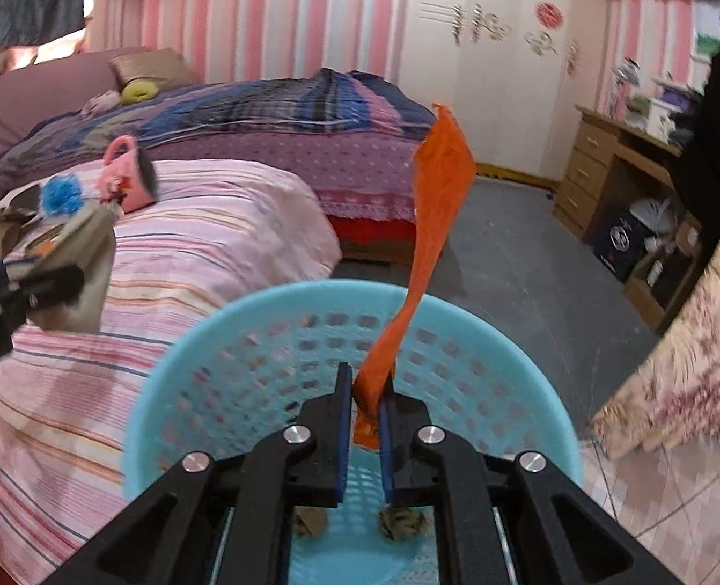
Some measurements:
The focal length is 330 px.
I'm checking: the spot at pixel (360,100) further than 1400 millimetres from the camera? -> no
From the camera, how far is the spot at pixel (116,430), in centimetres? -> roughly 13.9 centimetres
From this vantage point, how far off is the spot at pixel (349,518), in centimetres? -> roughly 30.5 centimetres
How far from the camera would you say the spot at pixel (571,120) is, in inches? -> roughly 74.5 inches
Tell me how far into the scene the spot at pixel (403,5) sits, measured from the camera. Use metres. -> roughly 1.909 metres
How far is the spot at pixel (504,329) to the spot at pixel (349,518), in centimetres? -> roughly 82.3 centimetres
